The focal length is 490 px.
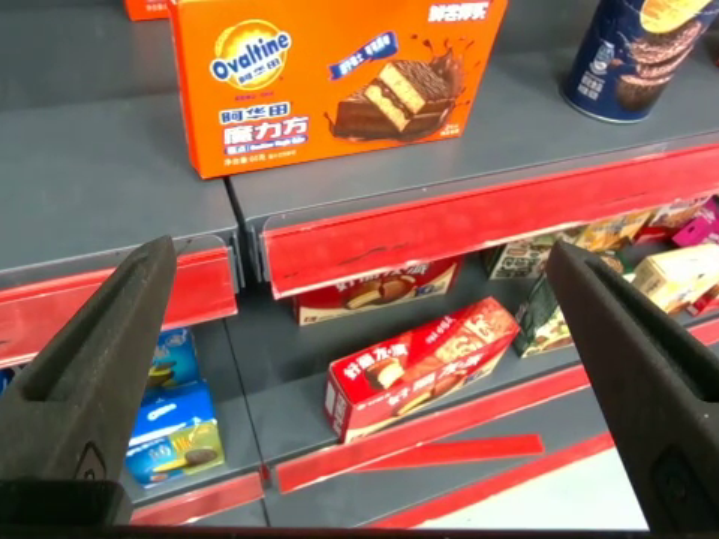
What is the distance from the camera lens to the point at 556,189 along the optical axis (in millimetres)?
313

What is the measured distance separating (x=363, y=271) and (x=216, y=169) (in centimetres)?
10.1

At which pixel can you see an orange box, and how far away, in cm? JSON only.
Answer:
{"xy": [333, 83], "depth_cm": 25.5}

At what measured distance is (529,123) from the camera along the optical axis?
34.2 centimetres

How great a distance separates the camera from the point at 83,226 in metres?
0.244

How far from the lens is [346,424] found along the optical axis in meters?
0.547

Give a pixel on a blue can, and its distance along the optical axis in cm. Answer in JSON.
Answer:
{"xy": [640, 54], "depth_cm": 31.7}

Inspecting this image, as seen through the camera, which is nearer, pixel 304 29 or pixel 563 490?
pixel 304 29

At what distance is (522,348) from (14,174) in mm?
622

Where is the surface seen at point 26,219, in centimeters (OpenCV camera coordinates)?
(-17.3, -2.6, 24.2)

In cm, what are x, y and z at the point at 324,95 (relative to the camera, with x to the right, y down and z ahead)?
(-1.9, -9.3, 25.8)

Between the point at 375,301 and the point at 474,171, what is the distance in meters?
0.411

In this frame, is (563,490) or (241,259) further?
(563,490)

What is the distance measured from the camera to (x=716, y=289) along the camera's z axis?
727 mm

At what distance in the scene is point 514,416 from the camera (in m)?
1.020

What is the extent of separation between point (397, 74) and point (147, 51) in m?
0.205

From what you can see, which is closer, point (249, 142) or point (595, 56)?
point (249, 142)

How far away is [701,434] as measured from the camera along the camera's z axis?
0.074m

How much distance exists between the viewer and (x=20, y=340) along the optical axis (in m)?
0.228
